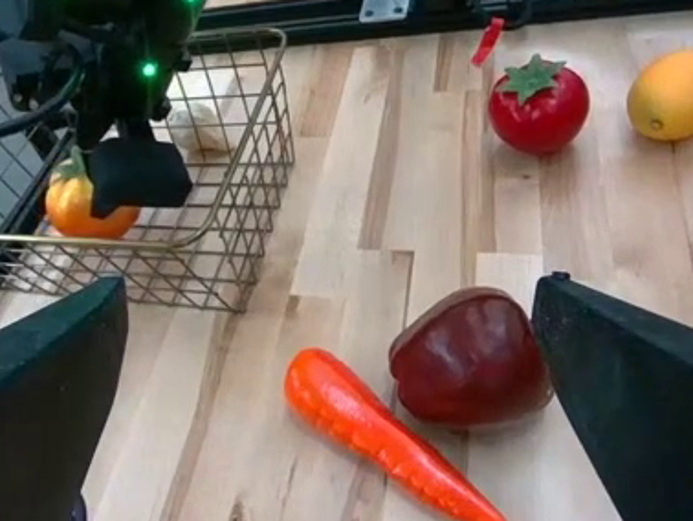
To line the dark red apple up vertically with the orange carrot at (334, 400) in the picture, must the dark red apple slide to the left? yes
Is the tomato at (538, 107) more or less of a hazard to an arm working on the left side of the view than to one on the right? less
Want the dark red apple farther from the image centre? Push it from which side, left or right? left
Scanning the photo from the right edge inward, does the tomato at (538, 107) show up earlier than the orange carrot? yes
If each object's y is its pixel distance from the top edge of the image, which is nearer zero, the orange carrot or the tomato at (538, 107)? the tomato
